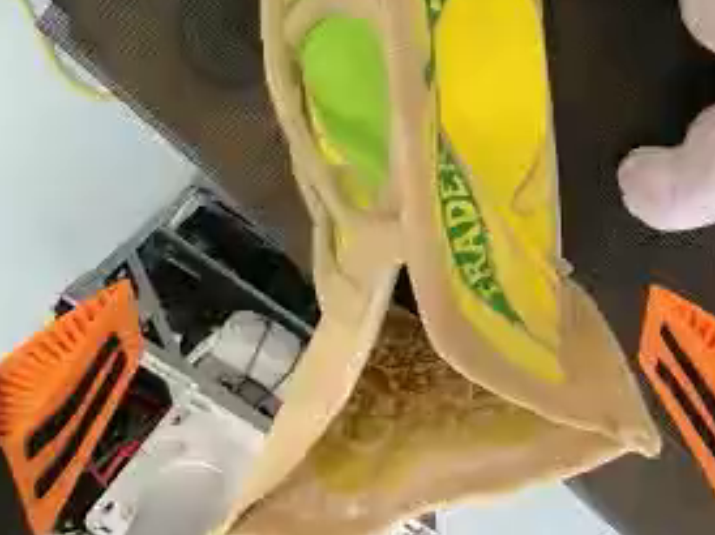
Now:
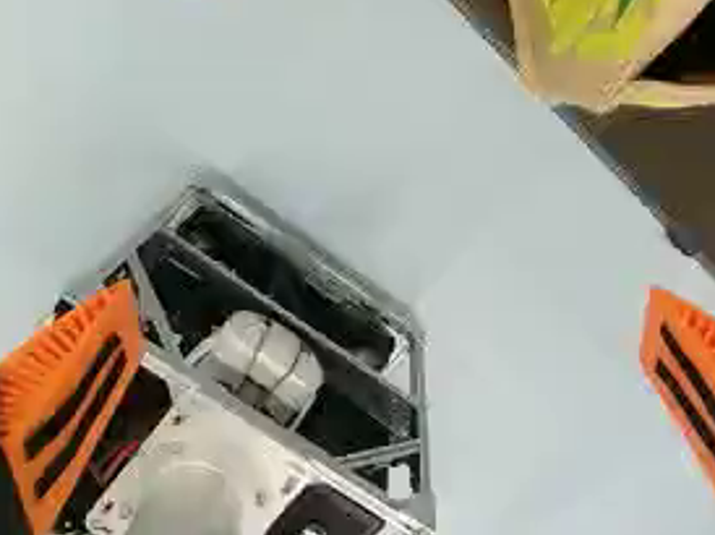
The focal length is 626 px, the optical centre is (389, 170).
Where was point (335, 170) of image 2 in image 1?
hidden
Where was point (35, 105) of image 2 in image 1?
out of view
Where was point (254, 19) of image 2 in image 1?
hidden
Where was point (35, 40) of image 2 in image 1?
out of view
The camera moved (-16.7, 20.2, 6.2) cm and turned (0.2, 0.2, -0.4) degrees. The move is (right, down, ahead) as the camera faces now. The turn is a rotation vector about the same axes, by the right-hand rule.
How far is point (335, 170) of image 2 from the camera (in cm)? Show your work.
Same point in image 1: hidden, so can't triangulate
Depth ≈ 122.0 cm
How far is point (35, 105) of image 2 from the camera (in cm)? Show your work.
Same point in image 1: out of view, so can't triangulate
Depth ≈ 120.1 cm
